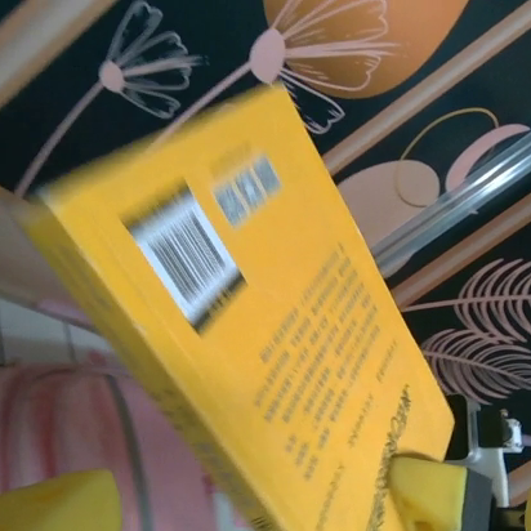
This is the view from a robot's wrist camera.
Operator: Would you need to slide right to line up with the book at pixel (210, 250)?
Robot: no
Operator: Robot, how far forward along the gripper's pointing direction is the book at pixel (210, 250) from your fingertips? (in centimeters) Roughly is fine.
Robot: Roughly 8 cm ahead of the tips.
